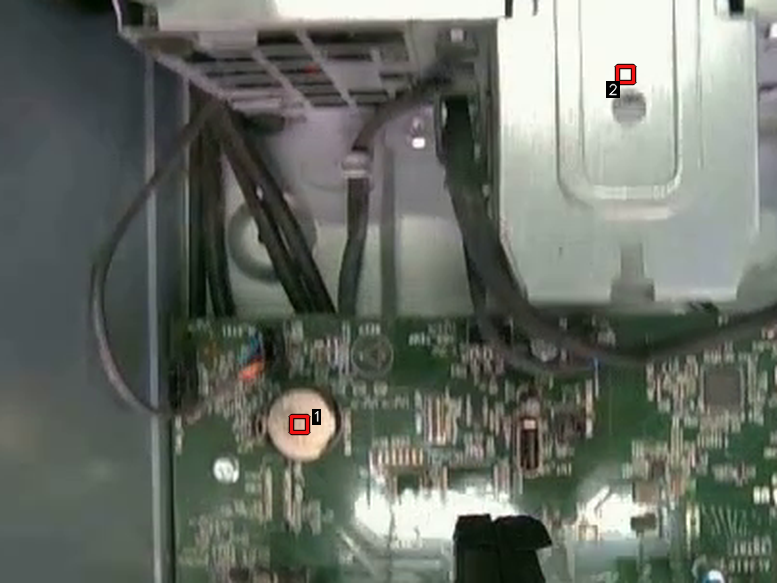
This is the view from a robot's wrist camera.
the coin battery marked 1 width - 21 mm
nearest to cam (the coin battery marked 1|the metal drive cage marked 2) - the metal drive cage
